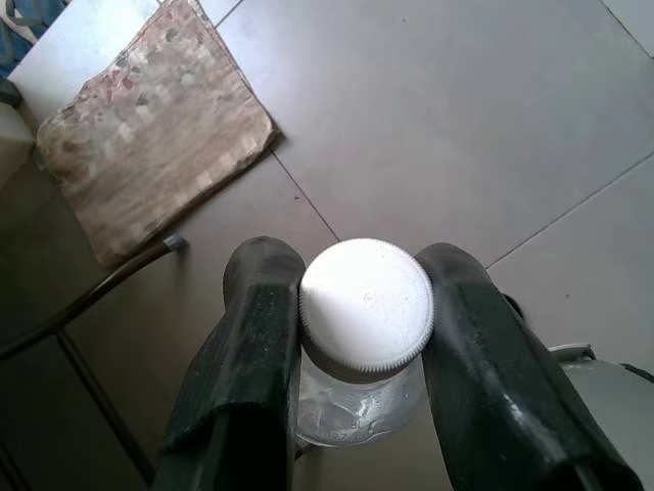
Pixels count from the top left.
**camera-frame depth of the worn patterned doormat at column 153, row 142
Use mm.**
726

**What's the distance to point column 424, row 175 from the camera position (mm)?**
644

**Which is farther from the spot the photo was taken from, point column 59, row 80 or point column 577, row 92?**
point column 59, row 80

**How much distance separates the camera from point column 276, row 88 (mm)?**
676

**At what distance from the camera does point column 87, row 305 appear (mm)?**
666

